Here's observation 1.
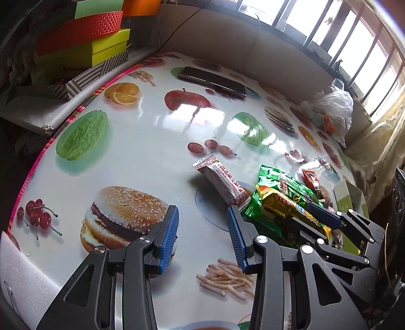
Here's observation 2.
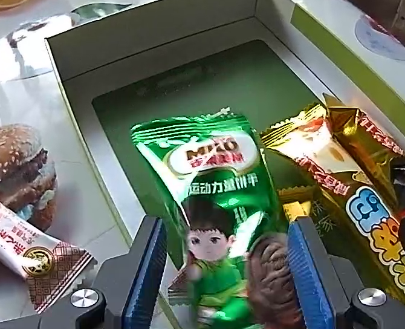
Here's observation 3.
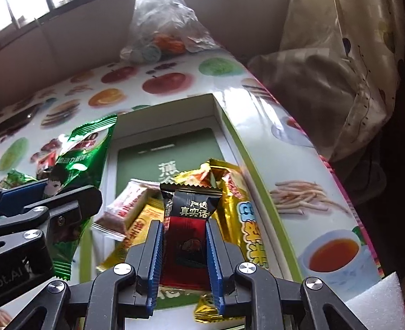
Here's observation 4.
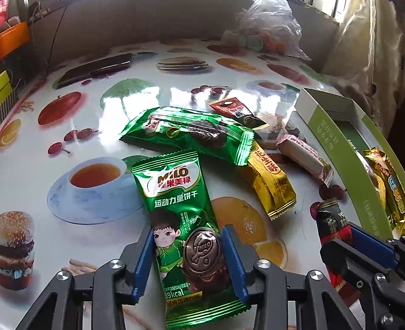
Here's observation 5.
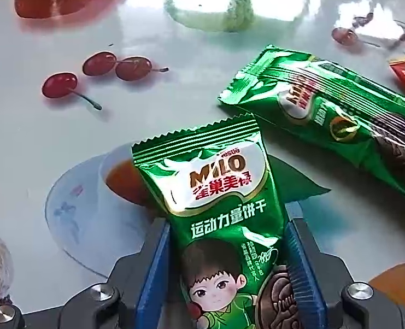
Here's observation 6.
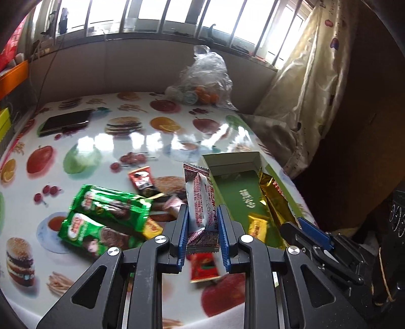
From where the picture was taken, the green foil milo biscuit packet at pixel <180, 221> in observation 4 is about 4 inches away.
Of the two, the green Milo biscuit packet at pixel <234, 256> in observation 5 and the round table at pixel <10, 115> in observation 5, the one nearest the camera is the green Milo biscuit packet.
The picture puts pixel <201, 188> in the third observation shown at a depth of 5 inches.
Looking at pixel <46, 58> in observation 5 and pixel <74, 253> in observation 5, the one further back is pixel <46, 58> in observation 5.
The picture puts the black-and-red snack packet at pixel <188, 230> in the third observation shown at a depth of 5 inches.
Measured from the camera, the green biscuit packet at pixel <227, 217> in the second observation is 5 inches away.
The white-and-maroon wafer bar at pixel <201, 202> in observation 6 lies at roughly 4 inches from the camera.
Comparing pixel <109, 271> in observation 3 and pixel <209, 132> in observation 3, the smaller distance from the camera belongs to pixel <109, 271> in observation 3.
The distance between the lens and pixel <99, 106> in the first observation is 7 inches.
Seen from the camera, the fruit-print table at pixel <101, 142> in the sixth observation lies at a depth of 11 inches.
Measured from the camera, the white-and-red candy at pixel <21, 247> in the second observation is 6 inches away.
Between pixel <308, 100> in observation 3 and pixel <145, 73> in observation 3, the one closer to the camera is pixel <145, 73> in observation 3.
